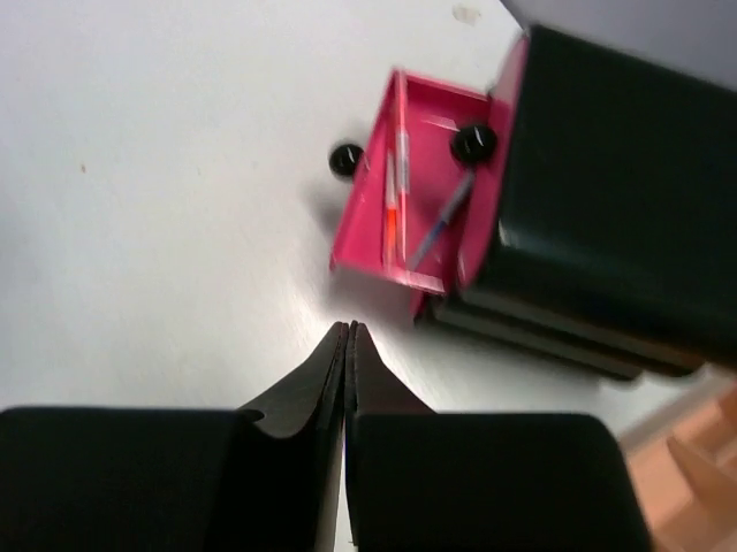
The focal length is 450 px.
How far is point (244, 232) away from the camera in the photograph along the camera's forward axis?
16.13 inches

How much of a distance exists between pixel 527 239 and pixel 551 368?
221mm

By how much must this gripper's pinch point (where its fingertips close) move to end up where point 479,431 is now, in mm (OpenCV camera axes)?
(14, -6, -116)

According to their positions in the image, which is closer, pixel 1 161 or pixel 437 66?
pixel 1 161

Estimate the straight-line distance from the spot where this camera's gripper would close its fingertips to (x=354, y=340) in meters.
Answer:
0.02

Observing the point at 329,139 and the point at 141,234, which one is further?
the point at 329,139

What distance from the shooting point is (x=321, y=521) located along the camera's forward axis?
0.07 m

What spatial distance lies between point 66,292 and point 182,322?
100 mm

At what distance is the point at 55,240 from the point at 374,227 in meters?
0.28

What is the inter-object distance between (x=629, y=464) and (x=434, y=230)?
24.8 cm

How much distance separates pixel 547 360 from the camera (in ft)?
1.33

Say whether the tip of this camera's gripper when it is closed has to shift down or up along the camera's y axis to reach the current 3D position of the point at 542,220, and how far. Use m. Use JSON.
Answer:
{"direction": "up", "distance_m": 0.050}

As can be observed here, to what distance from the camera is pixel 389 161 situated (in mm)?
343

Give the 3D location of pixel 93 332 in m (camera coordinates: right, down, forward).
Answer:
(-0.228, 0.041, 0.370)

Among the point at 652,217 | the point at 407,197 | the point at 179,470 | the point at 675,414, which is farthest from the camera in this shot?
the point at 675,414

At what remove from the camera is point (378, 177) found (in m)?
0.34

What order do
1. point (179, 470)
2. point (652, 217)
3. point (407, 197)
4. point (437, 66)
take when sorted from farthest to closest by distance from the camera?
point (437, 66) → point (407, 197) → point (652, 217) → point (179, 470)

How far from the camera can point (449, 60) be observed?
493mm

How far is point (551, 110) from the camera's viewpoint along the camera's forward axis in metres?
0.26

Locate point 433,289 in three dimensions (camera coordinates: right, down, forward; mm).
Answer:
(44, 4, 309)

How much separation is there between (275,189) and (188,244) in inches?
3.71

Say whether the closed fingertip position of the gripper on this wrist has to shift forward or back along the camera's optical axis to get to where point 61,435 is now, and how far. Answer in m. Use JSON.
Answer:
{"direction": "back", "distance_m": 0.117}

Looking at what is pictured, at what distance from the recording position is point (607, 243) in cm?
24.3

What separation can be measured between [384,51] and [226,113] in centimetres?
18.3

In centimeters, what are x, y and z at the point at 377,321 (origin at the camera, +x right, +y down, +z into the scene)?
(0.7, 3.4, 40.4)

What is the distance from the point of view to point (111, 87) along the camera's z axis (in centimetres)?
43.1
